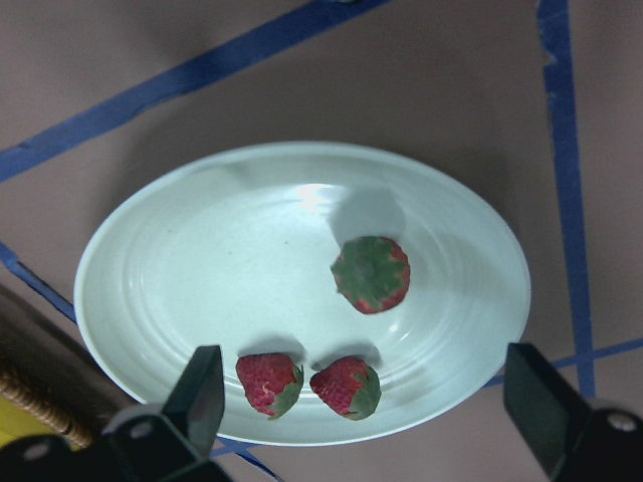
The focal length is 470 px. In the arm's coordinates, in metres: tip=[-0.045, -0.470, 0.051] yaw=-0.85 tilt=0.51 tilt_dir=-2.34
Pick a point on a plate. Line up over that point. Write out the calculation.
Plate: pixel (217, 255)
Spot straight below the gripper: (352, 253)
Offset right in the picture: about -0.057 m
Offset up in the picture: about -0.002 m
Picture right, in the arm's axes = (cos(yaw), sin(yaw)) = (cos(-0.85), sin(-0.85)) = (0.660, -0.751)
Picture up, in the arm's axes = (-sin(yaw), cos(yaw)) = (0.751, 0.660)
Move = offset right * picture right + offset up * picture up = -0.057 * (0.660, -0.751) + (-0.002) * (0.751, 0.660) = (-0.039, 0.041) m
New position = tip + move = (-0.045, -0.470) + (-0.039, 0.041) = (-0.084, -0.429) m
Length of the move = sqrt((-0.039)^2 + 0.041^2) = 0.057 m
Lined up before the move (within 0.02 m)? 0.057 >= 0.02, so no
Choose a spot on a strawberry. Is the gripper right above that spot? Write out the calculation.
Strawberry: pixel (271, 379)
Spot straight below the gripper: (352, 253)
Offset right in the picture: about -0.040 m
Offset up in the picture: about -0.073 m
Picture right, in the arm's axes = (cos(yaw), sin(yaw)) = (cos(-0.85), sin(-0.85)) = (0.660, -0.751)
Picture up, in the arm's axes = (-sin(yaw), cos(yaw)) = (0.751, 0.660)
Move = offset right * picture right + offset up * picture up = -0.040 * (0.660, -0.751) + (-0.073) * (0.751, 0.660) = (-0.081, -0.018) m
New position = tip + move = (-0.045, -0.470) + (-0.081, -0.018) = (-0.126, -0.488) m
Length of the move = sqrt((-0.081)^2 + (-0.018)^2) = 0.083 m
Lined up (within 0.02 m)? 0.083 >= 0.02, so no
